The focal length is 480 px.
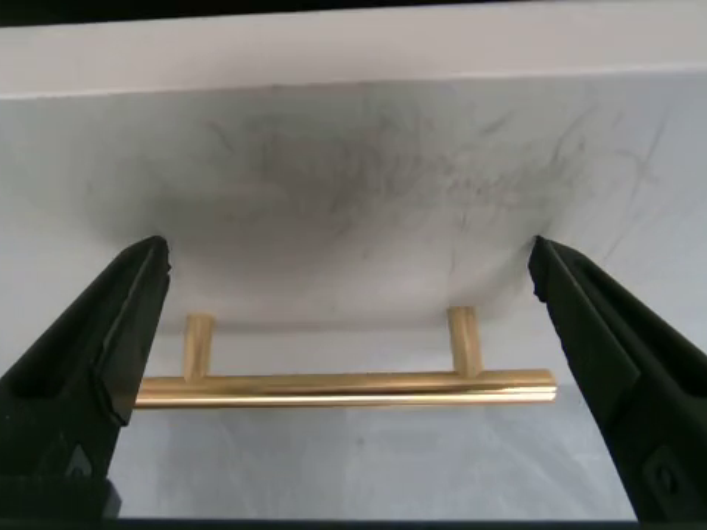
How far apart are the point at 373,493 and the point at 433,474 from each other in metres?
0.077

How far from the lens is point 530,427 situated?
0.617 metres

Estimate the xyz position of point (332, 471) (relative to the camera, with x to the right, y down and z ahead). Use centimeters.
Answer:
(-2.7, 25.5, 59.5)

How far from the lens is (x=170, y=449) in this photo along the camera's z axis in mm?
607

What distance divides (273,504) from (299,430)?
0.295ft

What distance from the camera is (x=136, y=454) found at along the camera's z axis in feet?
1.984

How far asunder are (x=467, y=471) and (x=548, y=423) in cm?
12.0

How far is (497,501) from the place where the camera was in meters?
0.582

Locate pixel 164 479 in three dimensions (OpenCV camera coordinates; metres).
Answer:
(-0.239, 0.271, 0.592)

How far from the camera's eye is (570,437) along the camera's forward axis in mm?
613

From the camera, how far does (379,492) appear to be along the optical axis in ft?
1.920

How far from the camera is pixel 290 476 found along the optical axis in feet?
1.945

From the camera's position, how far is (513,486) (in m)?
0.589

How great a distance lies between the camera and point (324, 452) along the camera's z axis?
0.605 metres

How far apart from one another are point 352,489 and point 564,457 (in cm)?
26.0

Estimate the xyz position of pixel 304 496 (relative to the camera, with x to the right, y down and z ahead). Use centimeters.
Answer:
(-6.1, 28.2, 58.3)
